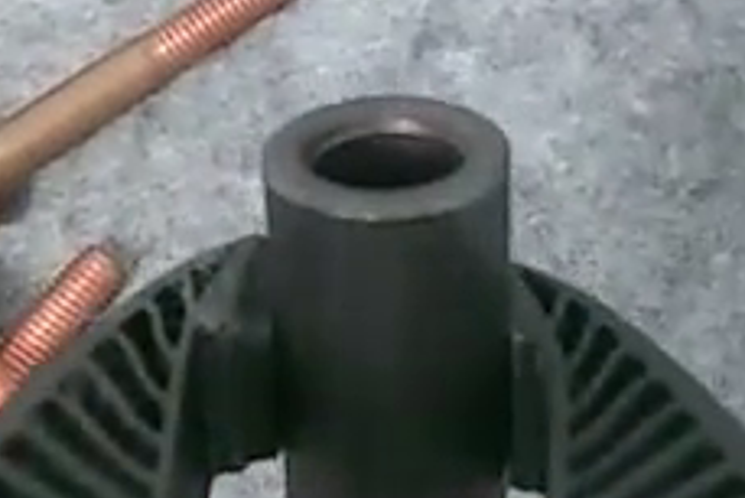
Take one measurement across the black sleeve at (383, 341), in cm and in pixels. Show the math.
Actual size ~ 1.9 cm
Endpoints: (278, 341), (509, 341)
Size in the image = 509 - 278 = 231 px
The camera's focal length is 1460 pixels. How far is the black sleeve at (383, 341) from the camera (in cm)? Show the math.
Depth = focal length * actual size / size in the image = 1460 * 1.9 / 231 = 12.0 cm
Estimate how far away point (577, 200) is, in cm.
24.1
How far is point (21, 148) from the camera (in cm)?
25.1
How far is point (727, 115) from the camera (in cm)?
24.3
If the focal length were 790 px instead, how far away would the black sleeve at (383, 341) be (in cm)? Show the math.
Depth = focal length * actual size / size in the image = 790 * 1.9 / 231 = 6.5 cm
